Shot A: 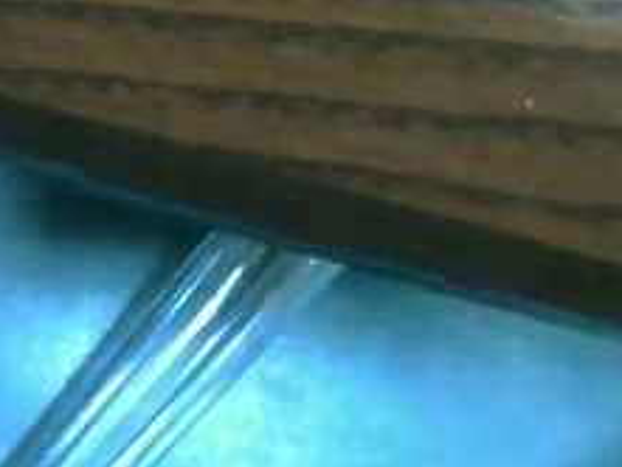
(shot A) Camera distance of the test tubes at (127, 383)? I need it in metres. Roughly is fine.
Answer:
The distance between the lens and the test tubes at (127, 383) is 0.14 m.
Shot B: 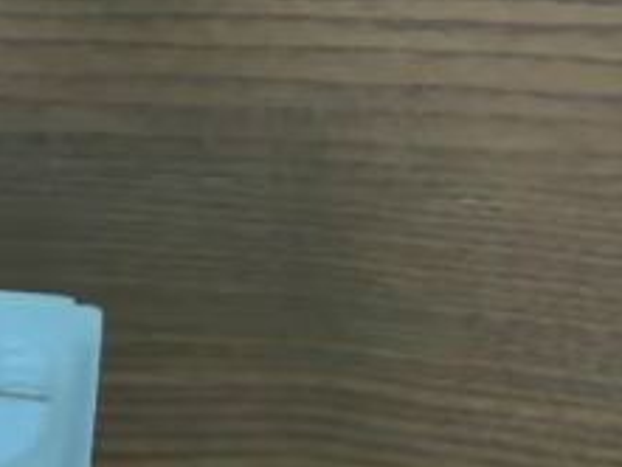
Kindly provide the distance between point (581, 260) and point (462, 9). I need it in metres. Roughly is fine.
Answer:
As the crow flies, point (581, 260) to point (462, 9) is 0.08 m.
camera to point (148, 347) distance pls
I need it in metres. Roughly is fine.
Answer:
The depth of point (148, 347) is 0.22 m.
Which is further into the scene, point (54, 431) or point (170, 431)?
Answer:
In terms of distance to the camera, between point (54, 431) and point (170, 431) the larger belongs to point (170, 431).
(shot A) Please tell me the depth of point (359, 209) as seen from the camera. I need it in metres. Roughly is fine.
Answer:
The camera's distance to point (359, 209) comes out to 0.13 m.
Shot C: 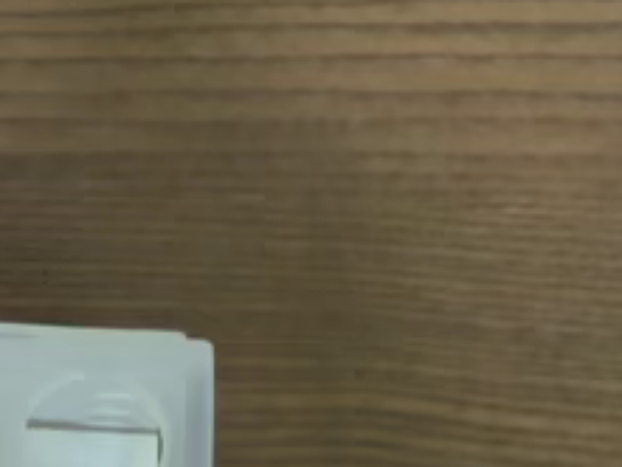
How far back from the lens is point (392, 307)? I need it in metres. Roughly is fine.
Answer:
The estimated depth of point (392, 307) from the camera is 0.24 m.
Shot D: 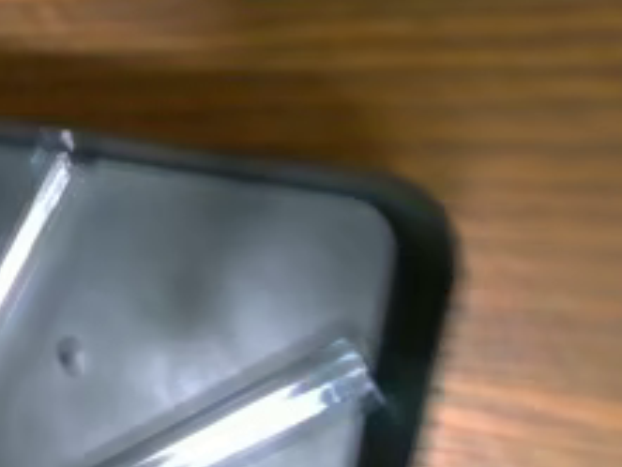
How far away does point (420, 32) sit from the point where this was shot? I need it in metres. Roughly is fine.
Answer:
Point (420, 32) has a depth from the camera of 0.25 m.
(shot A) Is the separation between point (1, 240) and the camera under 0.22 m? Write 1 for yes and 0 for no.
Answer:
1
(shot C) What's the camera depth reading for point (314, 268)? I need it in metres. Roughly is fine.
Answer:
From the lens, point (314, 268) is about 0.23 m away.
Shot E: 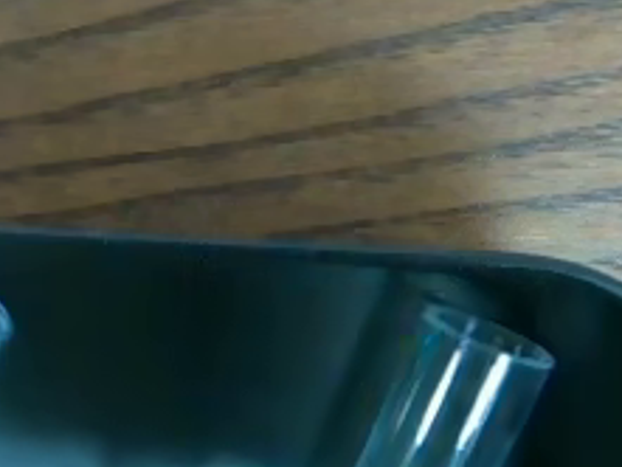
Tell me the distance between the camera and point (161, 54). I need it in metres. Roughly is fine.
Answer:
From where the picture was taken, point (161, 54) is about 0.13 m away.
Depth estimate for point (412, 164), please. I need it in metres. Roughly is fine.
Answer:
In this image, the depth of point (412, 164) is roughly 0.13 m.
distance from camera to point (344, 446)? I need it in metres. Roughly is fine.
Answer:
Point (344, 446) has a depth from the camera of 0.14 m.
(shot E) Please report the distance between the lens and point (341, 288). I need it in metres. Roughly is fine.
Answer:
From the lens, point (341, 288) is about 0.13 m away.
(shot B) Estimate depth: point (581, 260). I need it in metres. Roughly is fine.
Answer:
From the look of it, point (581, 260) is 0.27 m from the camera.
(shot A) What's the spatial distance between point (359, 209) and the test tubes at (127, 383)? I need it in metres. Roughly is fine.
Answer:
The actual distance between point (359, 209) and the test tubes at (127, 383) is close to 0.05 m.
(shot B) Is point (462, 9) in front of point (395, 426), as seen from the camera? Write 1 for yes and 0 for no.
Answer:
0
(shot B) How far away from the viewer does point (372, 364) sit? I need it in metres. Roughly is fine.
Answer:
From where the picture was taken, point (372, 364) is about 0.24 m away.
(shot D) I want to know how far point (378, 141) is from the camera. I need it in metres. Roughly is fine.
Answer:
The z-distance from the camera to point (378, 141) is 0.25 m.
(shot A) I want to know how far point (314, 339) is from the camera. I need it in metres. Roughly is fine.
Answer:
The image puts point (314, 339) at a depth of 0.14 m.
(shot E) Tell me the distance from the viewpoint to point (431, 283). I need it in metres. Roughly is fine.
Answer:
Measured from the camera, point (431, 283) is 0.13 m away.
